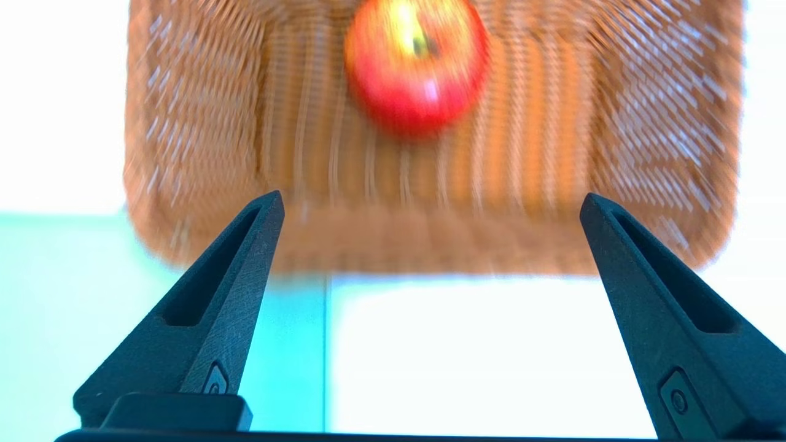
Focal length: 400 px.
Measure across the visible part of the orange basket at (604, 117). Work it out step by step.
Real size ≈ 30.2 cm
Opposite edges: (126, 137), (737, 137)
Size in the image = 737 - 126 = 611 px
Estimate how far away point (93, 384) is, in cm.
6.2
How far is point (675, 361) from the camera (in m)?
0.08
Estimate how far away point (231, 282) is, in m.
0.08
